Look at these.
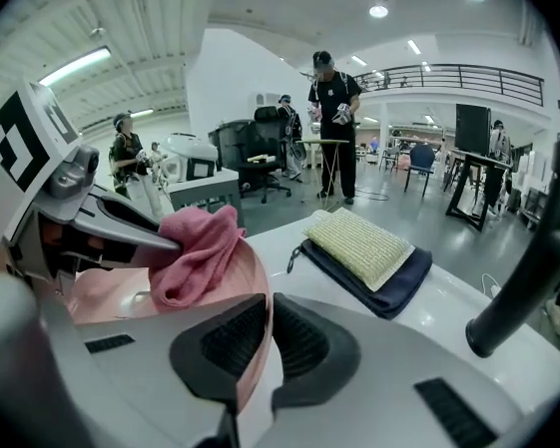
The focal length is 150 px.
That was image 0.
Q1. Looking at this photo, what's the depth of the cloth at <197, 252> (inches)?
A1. ~5.6 inches

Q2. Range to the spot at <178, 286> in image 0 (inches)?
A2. ~5.0 inches

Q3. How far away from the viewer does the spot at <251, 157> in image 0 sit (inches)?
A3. ~74.9 inches

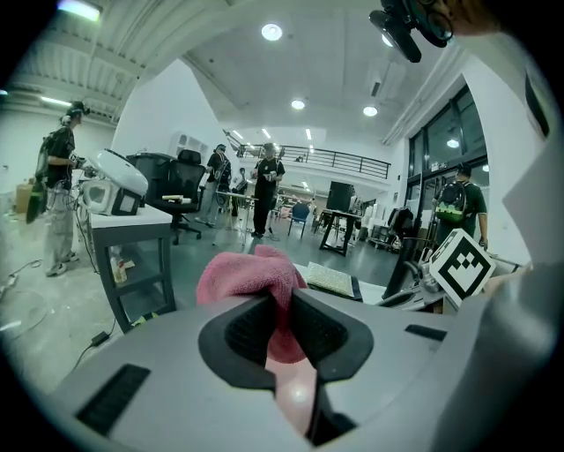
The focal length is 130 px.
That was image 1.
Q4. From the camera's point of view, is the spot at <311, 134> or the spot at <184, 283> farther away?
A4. the spot at <311, 134>

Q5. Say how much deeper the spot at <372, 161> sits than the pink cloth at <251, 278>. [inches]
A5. ~197.4 inches

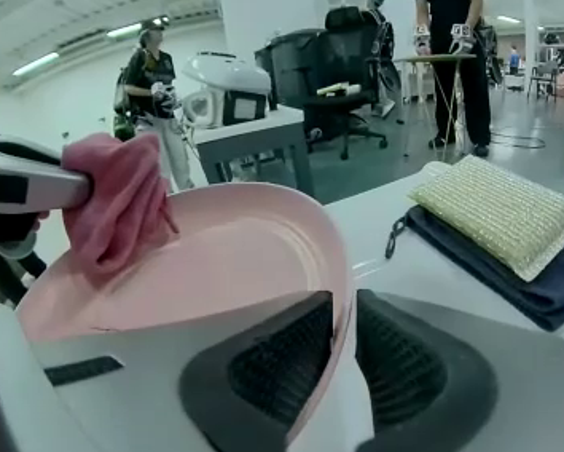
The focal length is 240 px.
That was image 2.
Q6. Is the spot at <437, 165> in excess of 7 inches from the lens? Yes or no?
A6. yes

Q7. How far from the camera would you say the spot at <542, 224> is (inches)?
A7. ~4.2 inches

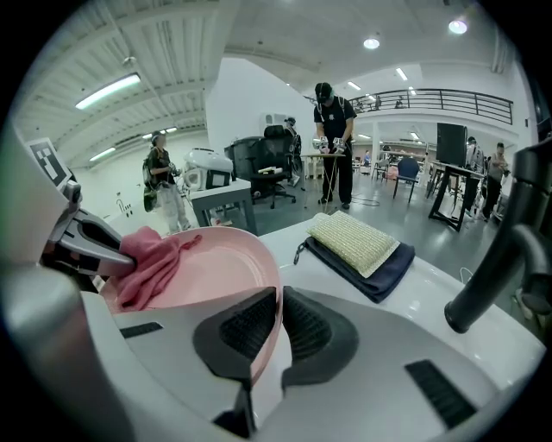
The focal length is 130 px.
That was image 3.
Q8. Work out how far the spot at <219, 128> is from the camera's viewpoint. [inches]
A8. ~82.1 inches

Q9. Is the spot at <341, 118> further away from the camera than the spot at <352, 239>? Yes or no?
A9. yes

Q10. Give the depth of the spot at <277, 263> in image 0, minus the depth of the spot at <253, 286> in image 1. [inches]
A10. 4.1 inches

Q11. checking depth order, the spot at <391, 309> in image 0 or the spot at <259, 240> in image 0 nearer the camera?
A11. the spot at <391, 309> in image 0

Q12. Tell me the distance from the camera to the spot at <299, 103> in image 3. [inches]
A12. ~125.2 inches

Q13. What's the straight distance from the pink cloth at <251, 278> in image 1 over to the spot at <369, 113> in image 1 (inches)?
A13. ~275.4 inches

